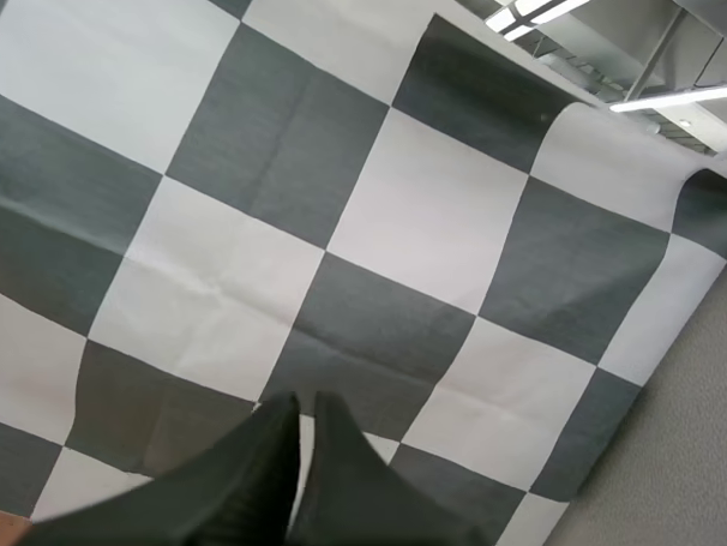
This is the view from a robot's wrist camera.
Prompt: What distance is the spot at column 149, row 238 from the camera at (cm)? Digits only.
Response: 39.5

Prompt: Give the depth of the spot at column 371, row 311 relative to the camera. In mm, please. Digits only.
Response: 434

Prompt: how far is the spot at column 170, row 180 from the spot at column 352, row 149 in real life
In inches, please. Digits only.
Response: 6.4

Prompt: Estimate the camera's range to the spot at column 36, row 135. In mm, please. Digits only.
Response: 368

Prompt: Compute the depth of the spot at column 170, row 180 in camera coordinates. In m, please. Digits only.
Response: 0.397

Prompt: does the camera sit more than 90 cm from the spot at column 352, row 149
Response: No

